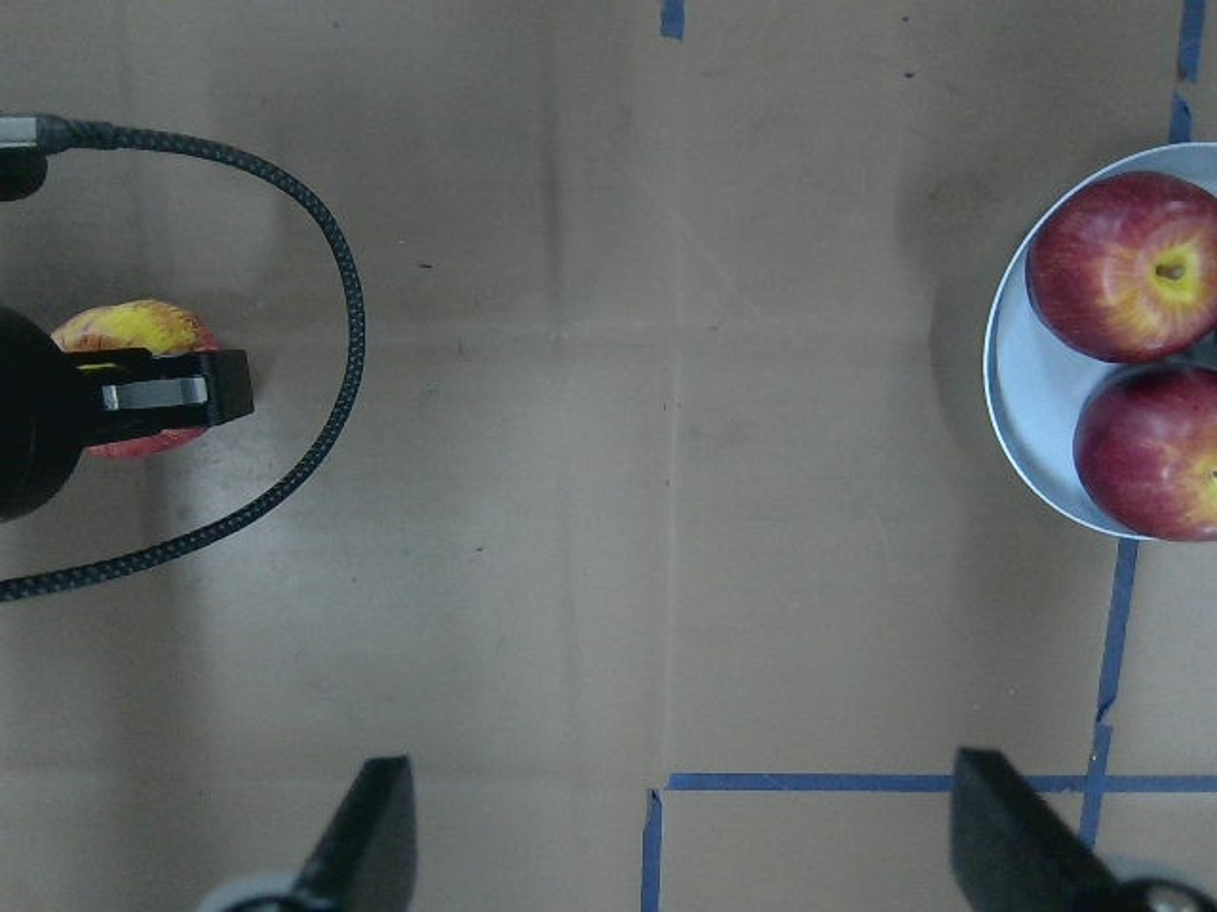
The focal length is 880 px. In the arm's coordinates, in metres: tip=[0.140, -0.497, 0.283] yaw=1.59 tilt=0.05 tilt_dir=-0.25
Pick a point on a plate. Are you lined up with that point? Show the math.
Plate: at (1041, 384)
Where the gripper would land: (645, 495)
Gap right in the picture ~ 0.187 m
Gap up in the picture ~ 0.052 m
Picture right, in the arm's axes = (cos(yaw), sin(yaw)) = (cos(1.59), sin(1.59)) = (-0.019, 1.000)
Picture up, in the arm's axes = (-sin(yaw), cos(yaw)) = (-1.000, -0.019)
Move = gap right * picture right + gap up * picture up = 0.187 * (-0.019, 1.000) + 0.052 * (-1.000, -0.019) = (-0.056, 0.186) m
Goal = tip + move = (0.140, -0.497) + (-0.056, 0.186) = (0.084, -0.311) m
Distance to move = sqrt((-0.056)**2 + 0.186**2) = 0.194 m
Lined up (within 0.02 m)? 0.194 >= 0.02, so no
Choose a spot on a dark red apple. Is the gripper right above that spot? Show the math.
Dark red apple: at (1147, 428)
Where the gripper would land: (645, 495)
Gap right in the picture ~ 0.210 m
Gap up in the picture ~ 0.037 m
Picture right, in the arm's axes = (cos(yaw), sin(yaw)) = (cos(1.59), sin(1.59)) = (-0.019, 1.000)
Picture up, in the arm's axes = (-sin(yaw), cos(yaw)) = (-1.000, -0.019)
Move = gap right * picture right + gap up * picture up = 0.210 * (-0.019, 1.000) + 0.037 * (-1.000, -0.019) = (-0.041, 0.209) m
Goal = tip + move = (0.140, -0.497) + (-0.041, 0.209) = (0.099, -0.288) m
Distance to move = sqrt((-0.041)**2 + 0.209**2) = 0.213 m
Lined up (within 0.02 m)? 0.213 >= 0.02, so no
